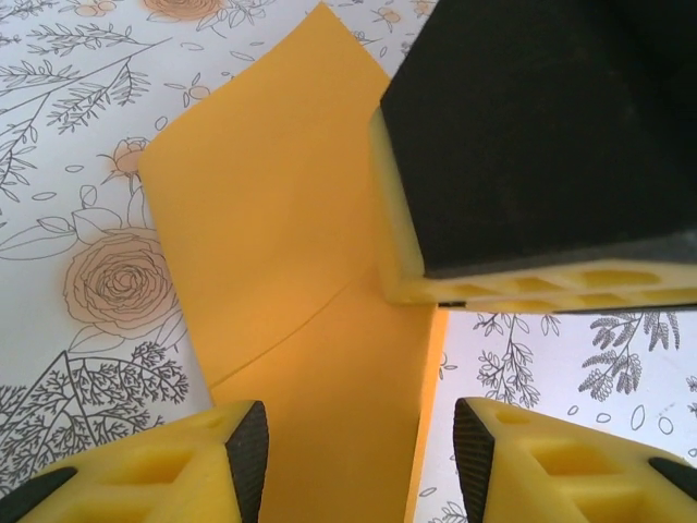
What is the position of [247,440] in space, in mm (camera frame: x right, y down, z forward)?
(-20, 34, 80)

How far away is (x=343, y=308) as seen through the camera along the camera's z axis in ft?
0.376

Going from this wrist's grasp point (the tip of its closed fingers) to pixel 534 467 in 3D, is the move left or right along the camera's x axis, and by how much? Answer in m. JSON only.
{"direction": "right", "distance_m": 0.025}

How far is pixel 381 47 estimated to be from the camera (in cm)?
24.2

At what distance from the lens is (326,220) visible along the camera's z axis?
0.126 meters

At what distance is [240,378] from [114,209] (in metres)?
0.084

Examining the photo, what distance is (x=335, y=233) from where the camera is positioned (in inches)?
4.83

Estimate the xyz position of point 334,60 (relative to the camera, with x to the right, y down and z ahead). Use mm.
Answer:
(-6, -66, 139)

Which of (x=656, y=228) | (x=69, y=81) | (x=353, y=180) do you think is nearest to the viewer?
(x=656, y=228)

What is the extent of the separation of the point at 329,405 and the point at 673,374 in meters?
0.149

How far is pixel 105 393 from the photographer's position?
0.127 metres

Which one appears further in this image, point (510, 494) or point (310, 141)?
point (310, 141)

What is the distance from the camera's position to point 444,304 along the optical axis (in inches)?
3.44

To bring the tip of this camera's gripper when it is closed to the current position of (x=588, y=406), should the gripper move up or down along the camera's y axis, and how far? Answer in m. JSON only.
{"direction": "down", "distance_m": 0.019}

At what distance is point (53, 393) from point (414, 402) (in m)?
0.106

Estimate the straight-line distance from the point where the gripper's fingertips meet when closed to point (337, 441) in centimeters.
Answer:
2.0

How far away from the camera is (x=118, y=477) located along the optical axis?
0.063 metres

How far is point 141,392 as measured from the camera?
0.425 feet

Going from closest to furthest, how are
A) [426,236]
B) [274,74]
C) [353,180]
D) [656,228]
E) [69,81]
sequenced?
[656,228]
[426,236]
[353,180]
[274,74]
[69,81]

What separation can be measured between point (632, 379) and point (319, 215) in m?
0.139

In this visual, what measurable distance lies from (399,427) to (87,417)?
3.62 inches

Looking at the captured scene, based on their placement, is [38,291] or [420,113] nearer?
[420,113]

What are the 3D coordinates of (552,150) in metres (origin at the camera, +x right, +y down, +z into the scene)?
(0.023, -0.013, 0.048)

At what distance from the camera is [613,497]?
5.6cm

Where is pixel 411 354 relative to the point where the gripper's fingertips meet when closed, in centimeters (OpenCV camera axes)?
(1.2, -1.2, 0.7)

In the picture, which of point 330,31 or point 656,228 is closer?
point 656,228

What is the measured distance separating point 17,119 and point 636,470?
225 millimetres
